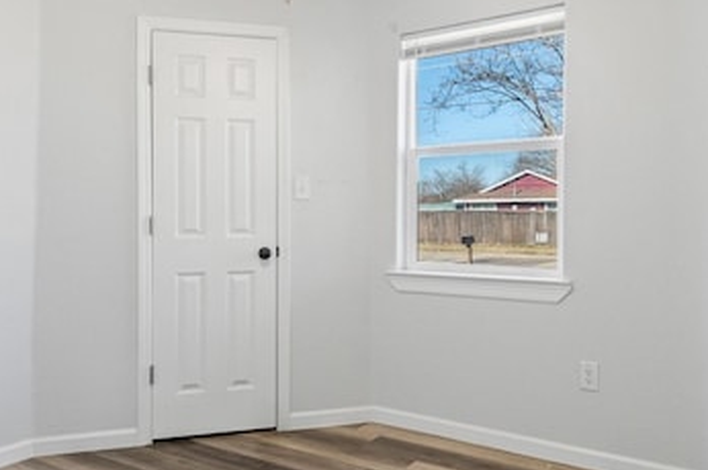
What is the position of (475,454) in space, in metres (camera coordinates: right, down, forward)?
(0.58, 1.03, 3.02)

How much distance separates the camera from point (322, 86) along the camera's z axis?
3.40 m

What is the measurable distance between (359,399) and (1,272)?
1.85 metres

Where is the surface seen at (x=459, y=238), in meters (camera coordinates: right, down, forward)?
(0.55, 0.01, 3.32)

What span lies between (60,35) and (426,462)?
103 inches

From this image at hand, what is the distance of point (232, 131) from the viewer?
330 cm

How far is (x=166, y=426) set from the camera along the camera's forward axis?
3.24 meters

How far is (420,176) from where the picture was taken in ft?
11.2

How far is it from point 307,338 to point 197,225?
0.82m

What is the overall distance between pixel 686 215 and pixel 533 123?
2.71 ft

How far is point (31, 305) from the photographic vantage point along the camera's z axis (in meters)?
3.06

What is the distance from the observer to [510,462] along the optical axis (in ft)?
9.59

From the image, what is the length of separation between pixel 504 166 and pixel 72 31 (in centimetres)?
217

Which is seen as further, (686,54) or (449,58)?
(449,58)

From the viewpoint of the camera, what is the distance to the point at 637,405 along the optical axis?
2707 mm

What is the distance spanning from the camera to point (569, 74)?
2860 mm

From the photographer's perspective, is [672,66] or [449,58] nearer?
[672,66]

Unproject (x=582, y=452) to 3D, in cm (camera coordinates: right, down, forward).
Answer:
(102, 97, 285)

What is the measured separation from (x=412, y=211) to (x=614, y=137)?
43.5 inches

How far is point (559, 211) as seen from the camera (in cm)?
296

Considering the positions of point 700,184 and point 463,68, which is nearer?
point 700,184
